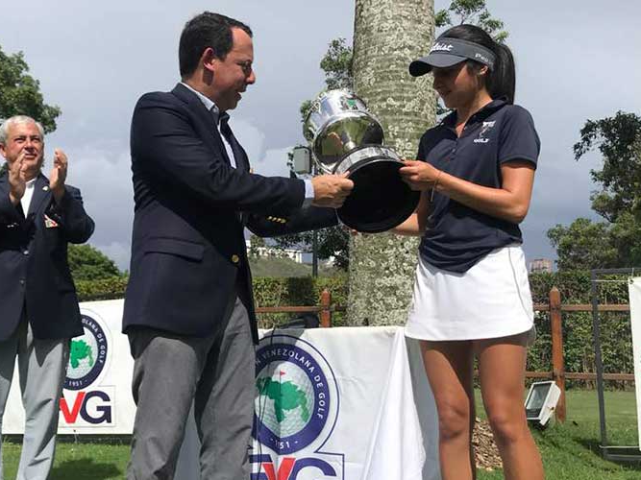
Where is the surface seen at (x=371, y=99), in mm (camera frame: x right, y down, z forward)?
(398, -1106, 5988)

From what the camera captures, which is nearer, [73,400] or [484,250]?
[484,250]

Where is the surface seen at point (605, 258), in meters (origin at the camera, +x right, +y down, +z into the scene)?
(21.04, 1.38, 57.38)

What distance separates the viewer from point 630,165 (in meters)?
35.2

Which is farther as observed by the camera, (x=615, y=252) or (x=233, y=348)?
(x=615, y=252)

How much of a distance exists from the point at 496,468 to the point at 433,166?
313 cm

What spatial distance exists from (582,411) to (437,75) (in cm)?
929

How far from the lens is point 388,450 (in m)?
3.41

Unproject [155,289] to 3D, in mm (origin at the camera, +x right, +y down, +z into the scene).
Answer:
(-589, 177, 2672)

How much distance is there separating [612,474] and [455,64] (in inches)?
151

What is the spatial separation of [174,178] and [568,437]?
19.3 ft

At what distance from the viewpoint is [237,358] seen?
9.78ft

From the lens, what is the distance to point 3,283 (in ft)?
12.6

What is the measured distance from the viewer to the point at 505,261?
113 inches

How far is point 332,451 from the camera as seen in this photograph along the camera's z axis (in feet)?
11.7

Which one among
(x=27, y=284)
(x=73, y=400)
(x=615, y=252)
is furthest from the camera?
(x=615, y=252)

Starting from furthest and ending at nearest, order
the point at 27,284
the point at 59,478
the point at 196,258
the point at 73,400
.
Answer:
the point at 73,400 > the point at 59,478 > the point at 27,284 > the point at 196,258

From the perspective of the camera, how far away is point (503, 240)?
2.88m

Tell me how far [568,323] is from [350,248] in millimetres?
10496

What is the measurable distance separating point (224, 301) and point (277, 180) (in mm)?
498

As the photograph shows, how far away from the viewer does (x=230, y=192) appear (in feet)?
8.78

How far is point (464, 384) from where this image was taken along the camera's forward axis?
2975 millimetres

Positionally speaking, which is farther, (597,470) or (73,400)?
(73,400)
